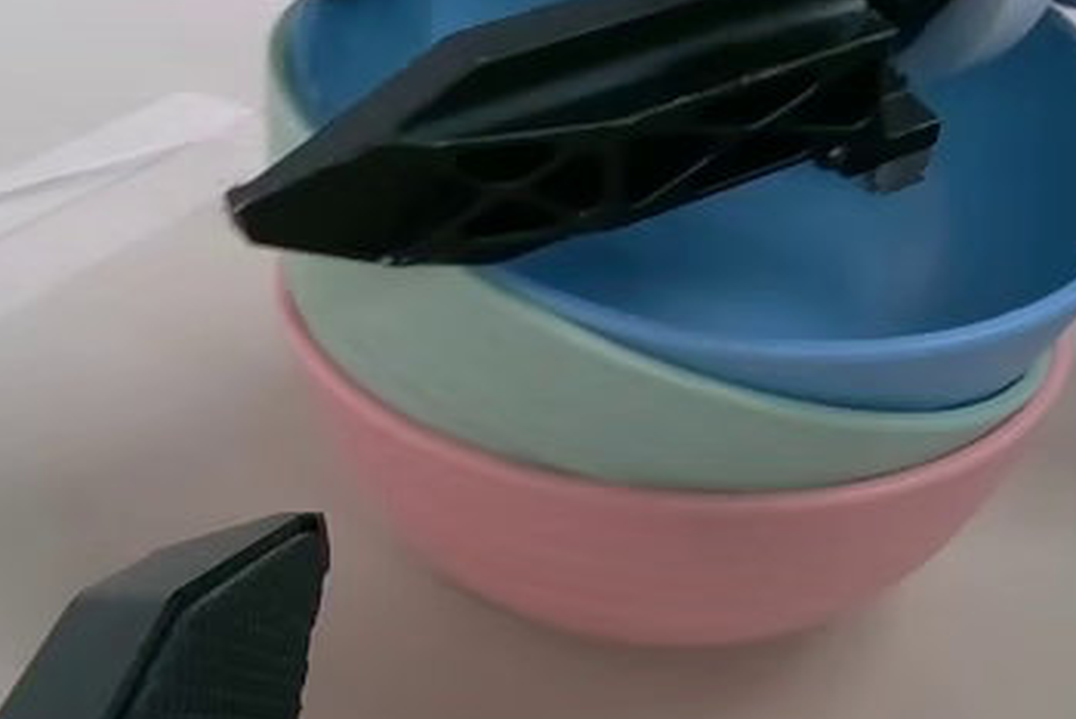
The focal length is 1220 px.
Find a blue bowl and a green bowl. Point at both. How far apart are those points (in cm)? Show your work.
Blue bowl: pixel (796, 285), depth ≈ 23.4 cm
Green bowl: pixel (476, 362), depth ≈ 16.0 cm
Difference in the image plane ≈ 5.6 cm
Depth difference = 23.4 - 16.0 = 7.4 cm
Total distance = √(difference in the image plane² + depth difference²) = √(5.6² + 7.4²) = 9.3 cm
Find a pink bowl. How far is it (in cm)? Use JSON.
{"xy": [618, 563], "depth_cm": 18.0}
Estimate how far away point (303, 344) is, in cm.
18.6
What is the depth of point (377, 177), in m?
0.125
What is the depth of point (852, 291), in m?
0.233
